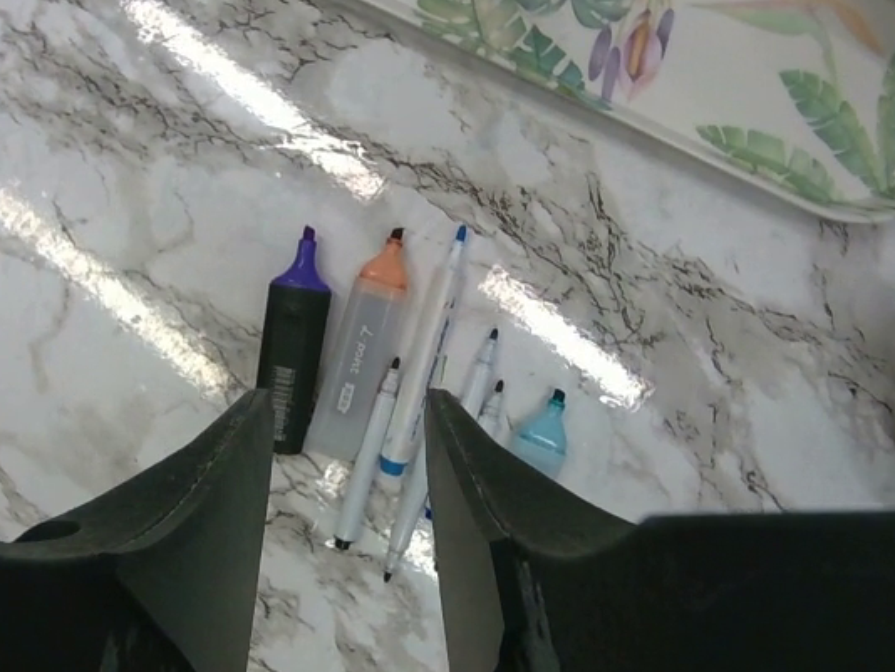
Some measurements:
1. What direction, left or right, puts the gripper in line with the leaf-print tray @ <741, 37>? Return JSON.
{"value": "right"}
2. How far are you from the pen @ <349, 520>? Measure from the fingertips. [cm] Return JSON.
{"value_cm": 15.6}
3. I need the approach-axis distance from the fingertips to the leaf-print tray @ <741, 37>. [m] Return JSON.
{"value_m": 0.184}
